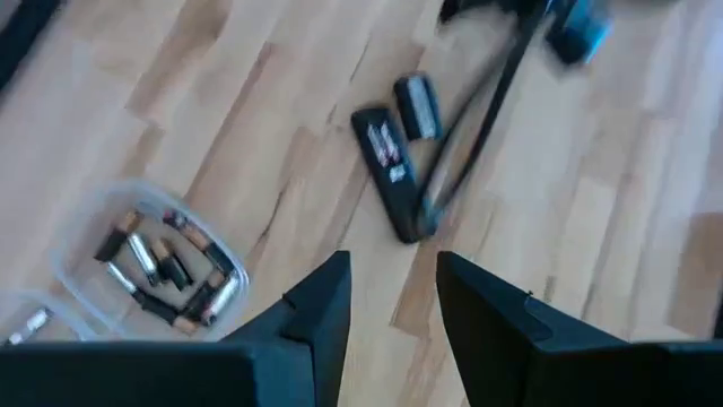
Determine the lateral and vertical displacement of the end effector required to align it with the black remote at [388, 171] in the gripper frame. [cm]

Shift 1.1 cm right and 3.1 cm down.

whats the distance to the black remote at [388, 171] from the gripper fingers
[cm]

Close to 24.0 cm.

